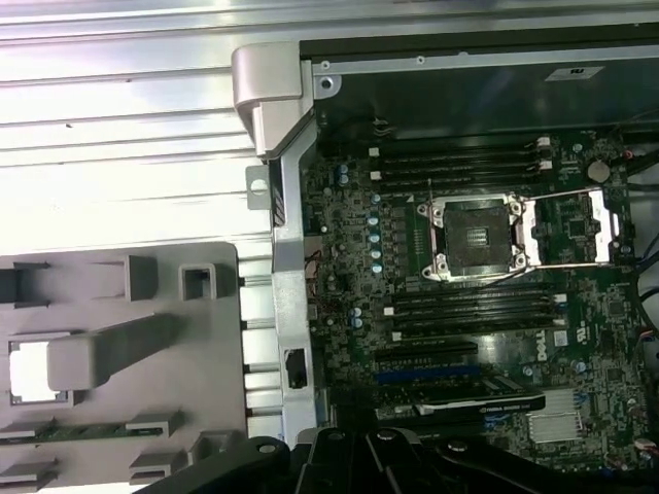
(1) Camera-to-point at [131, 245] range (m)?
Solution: Around 0.373 m
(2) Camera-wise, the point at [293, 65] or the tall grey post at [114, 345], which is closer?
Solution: The point at [293, 65]
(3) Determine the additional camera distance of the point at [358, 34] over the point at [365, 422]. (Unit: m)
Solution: Around 0.252 m
